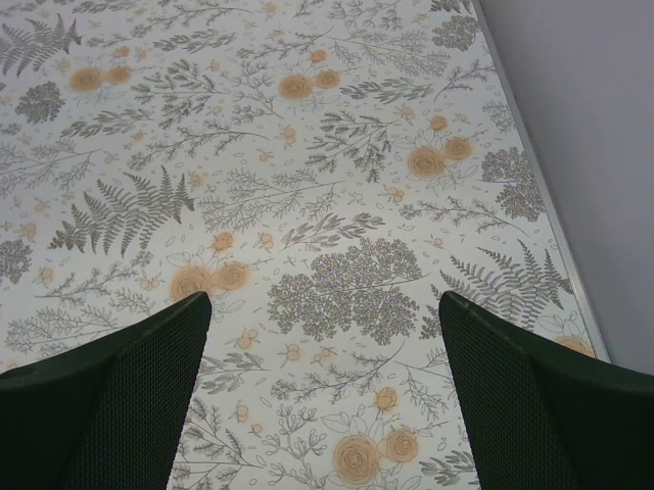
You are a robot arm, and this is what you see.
What's the distance between the surface at (401,447) and the surface at (142,15)? A rough figure will do. Roughly 24 inches.
The surface at (559,241) and the surface at (142,15): which is further from the camera? The more distant is the surface at (142,15).
Is the surface at (233,18) farther from the camera than the surface at (362,252), or is it the other way around? Looks like the surface at (233,18).
How much distance separates the camera from the surface at (602,268)? A rough figure will do. Depth: 15 inches.
Estimate how far from the lens the surface at (118,431) is. A rough figure will do. 3 inches from the camera.
Estimate the distance from the camera to the surface at (401,447). A rough figure will do. Close to 14 inches.
